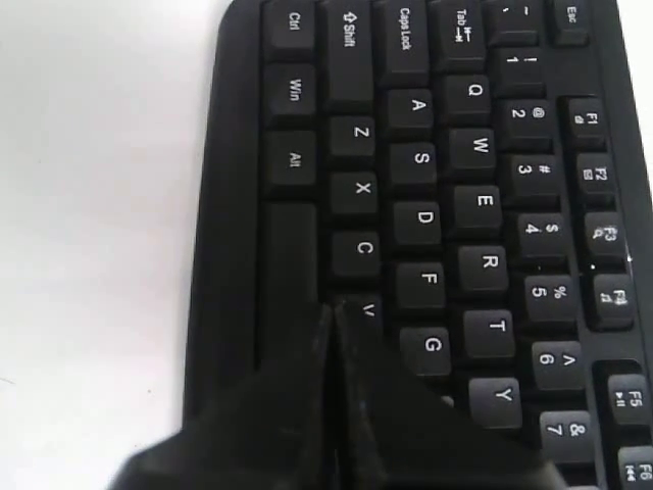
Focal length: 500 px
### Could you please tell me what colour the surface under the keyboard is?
The surface is white.

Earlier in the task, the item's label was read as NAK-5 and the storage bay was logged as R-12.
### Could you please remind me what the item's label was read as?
It was read as NAK-5.

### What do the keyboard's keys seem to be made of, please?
They seem to be plastic.

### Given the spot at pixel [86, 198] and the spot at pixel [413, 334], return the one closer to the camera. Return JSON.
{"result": "spot at pixel [413, 334]"}

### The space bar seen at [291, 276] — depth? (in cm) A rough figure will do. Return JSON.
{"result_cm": 15}

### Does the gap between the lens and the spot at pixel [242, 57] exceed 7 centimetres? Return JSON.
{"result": true}

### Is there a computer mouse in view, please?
No, there isn't one.

